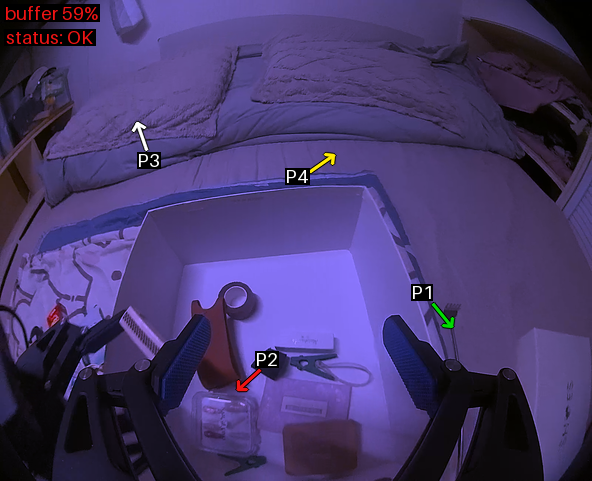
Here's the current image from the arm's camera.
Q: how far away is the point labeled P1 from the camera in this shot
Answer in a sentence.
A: Its depth is about 25.0 cm.
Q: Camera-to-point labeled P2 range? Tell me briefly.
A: Depth: 21.5 cm.
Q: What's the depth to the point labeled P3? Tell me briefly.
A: 49.4 cm or so.
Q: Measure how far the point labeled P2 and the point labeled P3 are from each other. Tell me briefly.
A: Around 75.7 cm, point to point.
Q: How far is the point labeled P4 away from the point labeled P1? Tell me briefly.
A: Roughly 45.0 cm in a straight line.
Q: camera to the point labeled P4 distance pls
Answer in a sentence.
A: That's 51.6 cm.
